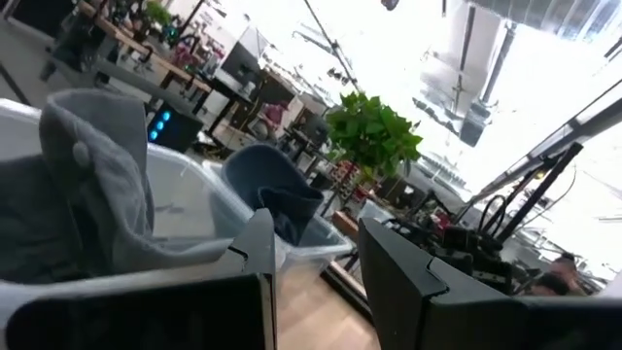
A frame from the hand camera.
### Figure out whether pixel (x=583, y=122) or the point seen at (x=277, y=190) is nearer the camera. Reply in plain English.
Looking at the point seen at (x=277, y=190) and pixel (x=583, y=122), what sits nearer the lens is the point seen at (x=277, y=190).

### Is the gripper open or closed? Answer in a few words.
It is open.

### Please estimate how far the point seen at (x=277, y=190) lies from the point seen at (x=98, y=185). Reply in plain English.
From the point seen at (x=277, y=190) to the point seen at (x=98, y=185) it is 0.30m.

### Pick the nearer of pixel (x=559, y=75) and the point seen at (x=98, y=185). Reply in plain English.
Looking at pixel (x=559, y=75) and the point seen at (x=98, y=185), the camera sits closer to the point seen at (x=98, y=185).

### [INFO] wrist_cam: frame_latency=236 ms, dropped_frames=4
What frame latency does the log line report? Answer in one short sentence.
The log line reports a frame latency of 236 ms.

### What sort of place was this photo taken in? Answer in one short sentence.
It looks like a bright, cluttered indoor workspace or lab.

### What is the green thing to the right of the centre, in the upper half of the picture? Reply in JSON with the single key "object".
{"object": "leafy plant"}

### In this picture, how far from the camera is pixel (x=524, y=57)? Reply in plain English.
Pixel (x=524, y=57) sits 3.29m from the camera.

